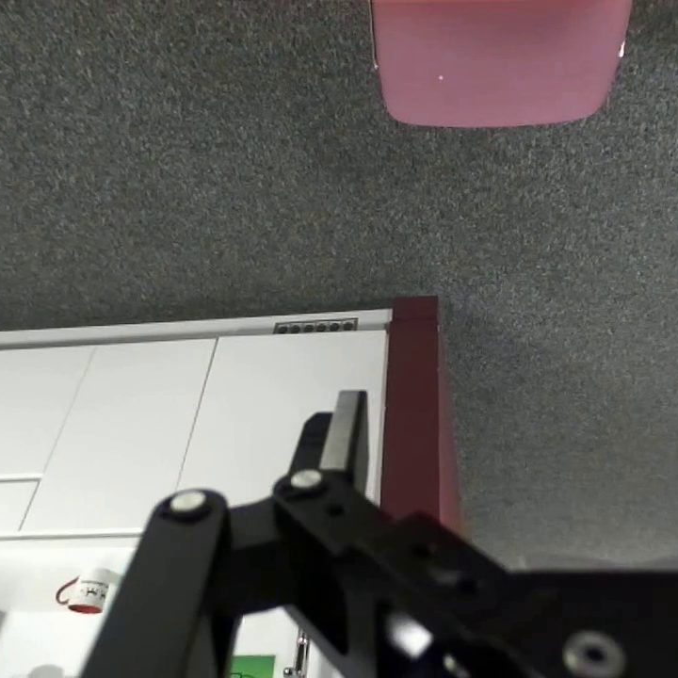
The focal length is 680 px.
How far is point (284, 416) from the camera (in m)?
2.149
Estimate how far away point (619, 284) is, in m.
2.290
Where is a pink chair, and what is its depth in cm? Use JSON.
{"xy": [497, 66], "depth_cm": 117.4}
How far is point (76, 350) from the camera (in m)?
2.391
